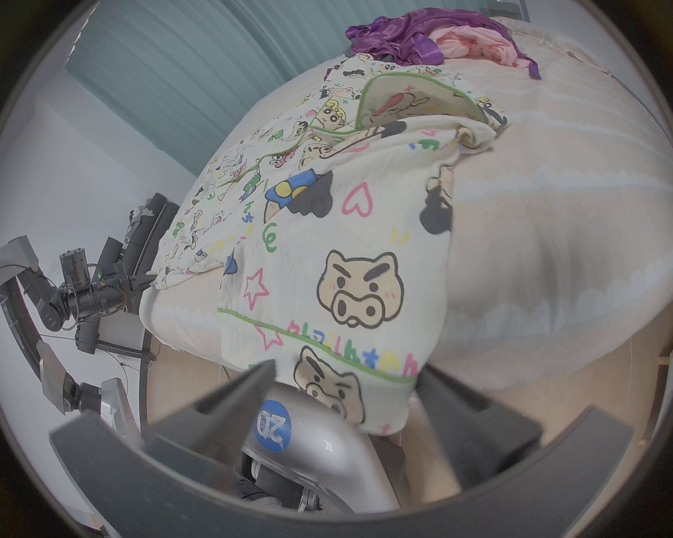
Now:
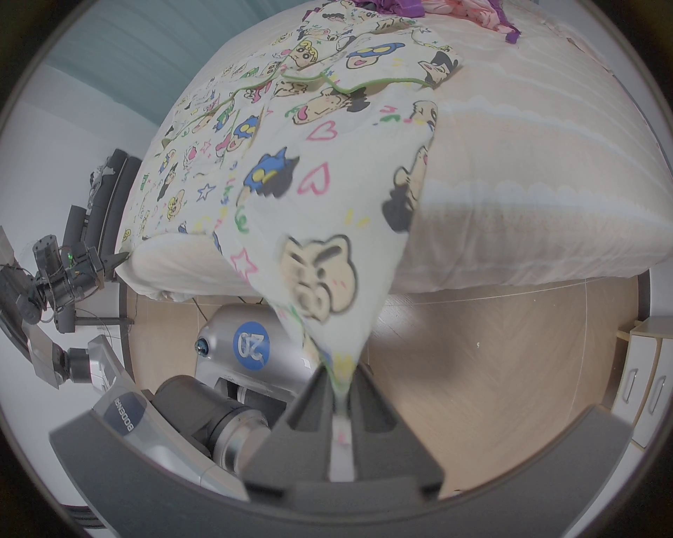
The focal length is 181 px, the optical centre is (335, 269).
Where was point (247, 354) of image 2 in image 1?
[267, 435]
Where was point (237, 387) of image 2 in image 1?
[251, 459]
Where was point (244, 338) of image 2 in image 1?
[264, 417]
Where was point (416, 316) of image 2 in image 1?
hidden
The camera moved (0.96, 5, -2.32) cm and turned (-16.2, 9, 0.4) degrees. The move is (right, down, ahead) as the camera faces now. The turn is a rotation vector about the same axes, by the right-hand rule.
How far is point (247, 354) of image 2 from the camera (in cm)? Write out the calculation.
Match in image 1: (267, 435)
Lens distortion: too large to triangulate
Estimated depth ≈ 31.3 cm
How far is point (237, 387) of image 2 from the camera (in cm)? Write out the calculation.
Match in image 1: (251, 459)
Lens distortion: too large to triangulate
Estimated depth ≈ 34.1 cm
